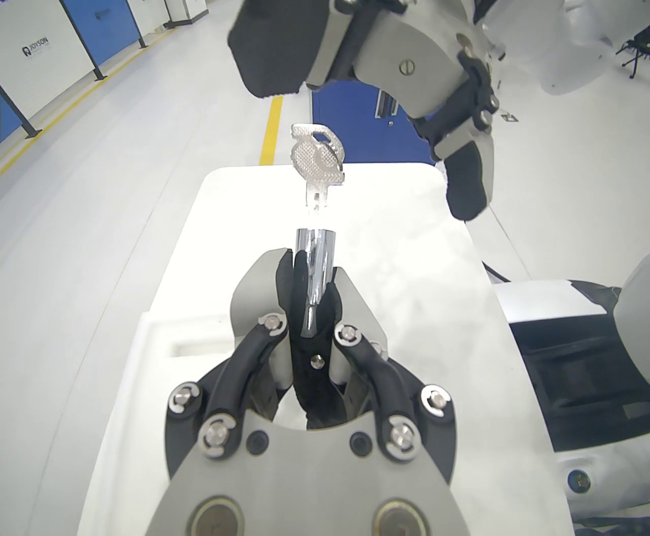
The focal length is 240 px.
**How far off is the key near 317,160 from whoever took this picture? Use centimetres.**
about 11.7 centimetres

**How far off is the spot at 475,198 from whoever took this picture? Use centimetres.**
about 11.6 centimetres

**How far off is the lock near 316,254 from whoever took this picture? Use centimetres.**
about 10.8 centimetres

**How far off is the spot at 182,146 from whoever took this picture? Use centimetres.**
about 184.0 centimetres

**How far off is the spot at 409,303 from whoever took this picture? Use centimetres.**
about 40.5 centimetres

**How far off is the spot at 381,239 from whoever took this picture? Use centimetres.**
about 48.5 centimetres

